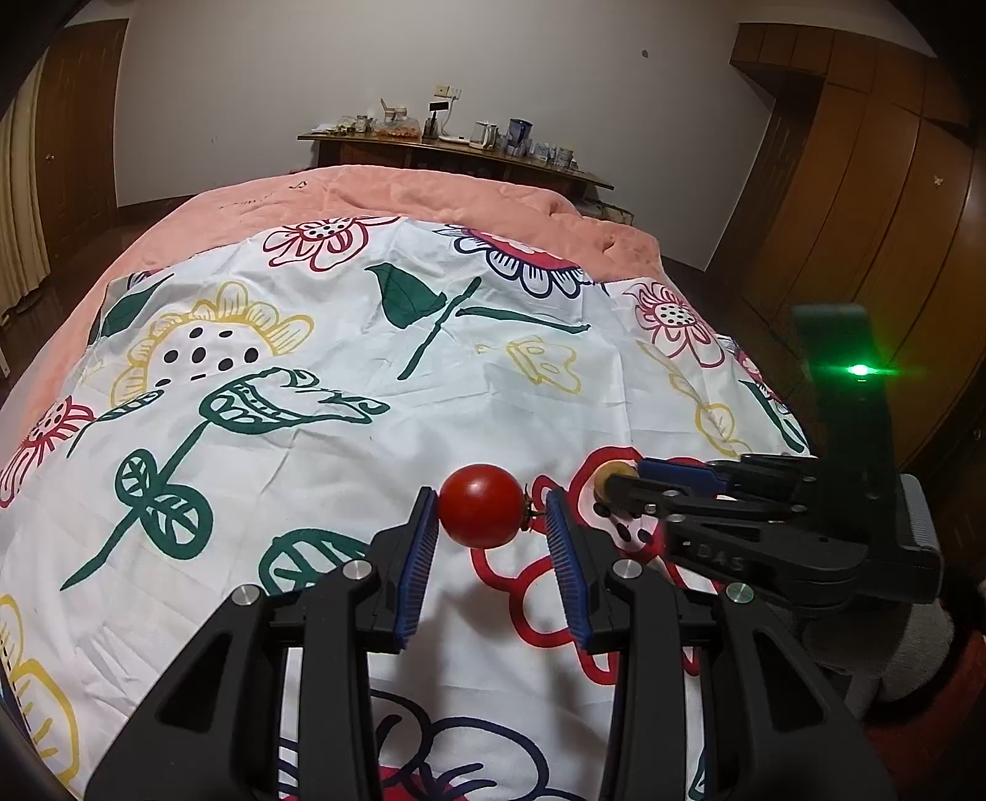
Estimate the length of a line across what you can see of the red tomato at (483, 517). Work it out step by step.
True span ≈ 2.9 cm
Edges: (482, 549), (485, 464)
Apparent span = √((485 - 482)² + (549 - 464)²) = 85 px
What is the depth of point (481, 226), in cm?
74.7
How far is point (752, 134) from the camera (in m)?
2.032
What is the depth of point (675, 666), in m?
0.049
